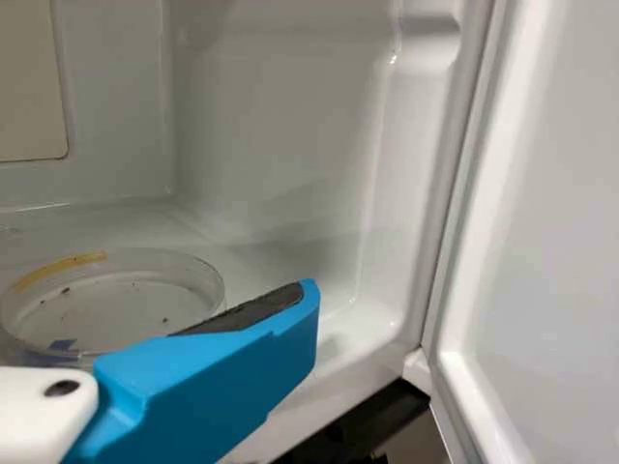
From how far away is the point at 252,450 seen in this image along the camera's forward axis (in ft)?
0.52

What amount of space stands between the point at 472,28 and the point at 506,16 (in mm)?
15

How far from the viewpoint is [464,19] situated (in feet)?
0.54

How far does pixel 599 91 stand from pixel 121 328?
185 millimetres

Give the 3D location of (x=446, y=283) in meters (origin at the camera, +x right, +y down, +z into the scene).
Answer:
(0.059, 0.023, 0.189)

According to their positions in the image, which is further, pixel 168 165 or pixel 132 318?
pixel 168 165

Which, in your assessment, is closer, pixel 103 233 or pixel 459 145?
pixel 459 145

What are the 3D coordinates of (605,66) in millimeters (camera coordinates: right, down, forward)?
(81, -45, 119)

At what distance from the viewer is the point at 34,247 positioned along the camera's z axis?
251mm

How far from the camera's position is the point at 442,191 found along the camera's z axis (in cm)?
18.8

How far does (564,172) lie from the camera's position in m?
0.13

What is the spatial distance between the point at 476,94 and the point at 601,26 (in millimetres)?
53

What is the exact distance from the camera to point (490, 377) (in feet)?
0.54

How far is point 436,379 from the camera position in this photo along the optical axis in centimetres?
19.4

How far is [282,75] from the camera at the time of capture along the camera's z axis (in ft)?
0.80

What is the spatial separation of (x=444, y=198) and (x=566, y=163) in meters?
0.06

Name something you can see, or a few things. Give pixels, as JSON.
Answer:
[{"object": "clear round petri dish", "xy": [117, 305]}]

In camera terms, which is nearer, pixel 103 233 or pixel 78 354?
pixel 78 354
